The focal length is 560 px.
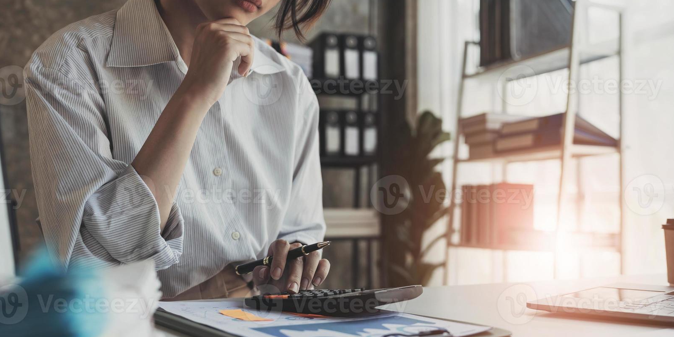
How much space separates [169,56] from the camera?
1.14 m

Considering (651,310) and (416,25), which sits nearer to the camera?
(651,310)

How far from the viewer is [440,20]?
10.7 feet

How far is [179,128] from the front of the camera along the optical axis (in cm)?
92

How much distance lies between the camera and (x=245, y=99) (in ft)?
4.16

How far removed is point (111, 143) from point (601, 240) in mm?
1715

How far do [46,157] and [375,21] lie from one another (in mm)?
3032

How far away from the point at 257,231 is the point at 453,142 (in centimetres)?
219

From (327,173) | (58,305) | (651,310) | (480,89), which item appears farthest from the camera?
(327,173)

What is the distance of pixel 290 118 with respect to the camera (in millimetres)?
1303

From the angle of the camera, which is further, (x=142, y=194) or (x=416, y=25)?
(x=416, y=25)

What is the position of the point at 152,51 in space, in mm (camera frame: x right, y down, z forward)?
(-360, -228, 1124)

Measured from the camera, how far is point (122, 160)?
103cm

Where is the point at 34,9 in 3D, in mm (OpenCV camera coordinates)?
(-1559, -820, 2997)

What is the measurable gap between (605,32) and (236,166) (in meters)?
1.72

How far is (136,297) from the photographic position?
1.08ft

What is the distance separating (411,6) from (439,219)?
1.40 m

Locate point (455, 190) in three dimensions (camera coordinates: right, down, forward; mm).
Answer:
(592, 107, 2789)

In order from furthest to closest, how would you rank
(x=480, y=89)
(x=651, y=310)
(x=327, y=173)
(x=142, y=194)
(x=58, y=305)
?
(x=327, y=173), (x=480, y=89), (x=142, y=194), (x=651, y=310), (x=58, y=305)

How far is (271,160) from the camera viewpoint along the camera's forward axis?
50.4 inches

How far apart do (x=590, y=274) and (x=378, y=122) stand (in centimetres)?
150

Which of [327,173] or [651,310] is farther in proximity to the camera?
[327,173]

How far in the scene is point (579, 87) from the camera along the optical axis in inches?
89.9
